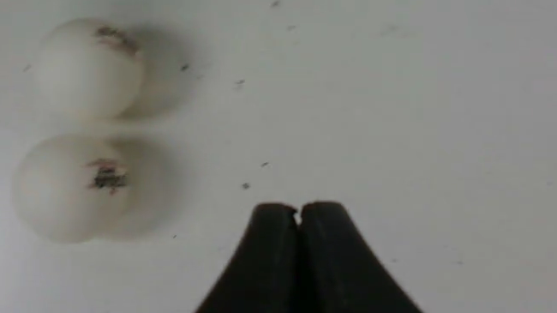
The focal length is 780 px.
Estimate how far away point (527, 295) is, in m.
0.282
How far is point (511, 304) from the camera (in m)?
0.282
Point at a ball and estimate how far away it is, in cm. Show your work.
Location: (70, 182)
Opposite edges: (12, 189), (128, 189)
Size in pixels = 128 - 12 = 116 px
True size ≈ 4.0 cm
Distance from the camera = focal length * true size / size in pixels = 780 * 4.0 / 116 = 26.9 cm
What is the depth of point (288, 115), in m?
0.305
